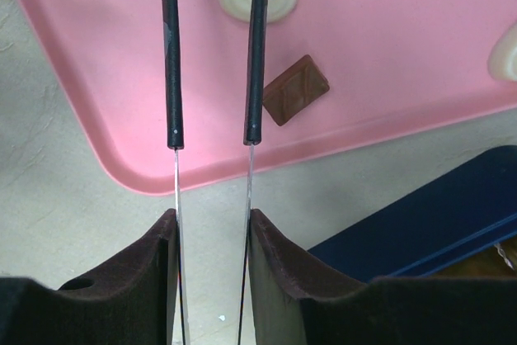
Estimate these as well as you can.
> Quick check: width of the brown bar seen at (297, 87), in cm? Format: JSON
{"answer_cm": 2.1}
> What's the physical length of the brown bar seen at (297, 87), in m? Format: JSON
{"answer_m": 0.032}
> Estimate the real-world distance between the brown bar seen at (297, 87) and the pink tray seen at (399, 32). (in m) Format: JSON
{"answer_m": 0.059}
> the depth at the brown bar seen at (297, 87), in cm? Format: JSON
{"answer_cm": 18.4}
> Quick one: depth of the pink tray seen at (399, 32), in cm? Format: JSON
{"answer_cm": 18.2}
